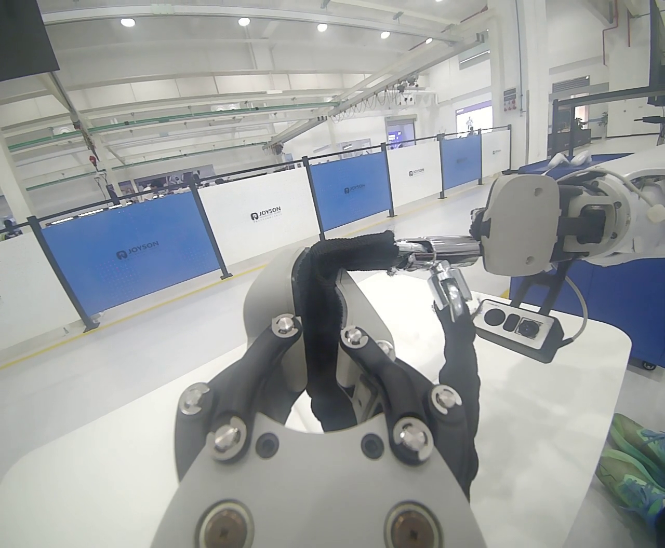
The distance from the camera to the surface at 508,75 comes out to 4.50 m.
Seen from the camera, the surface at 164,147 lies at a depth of 5.93 m.
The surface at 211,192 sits 2.83 m from the camera.
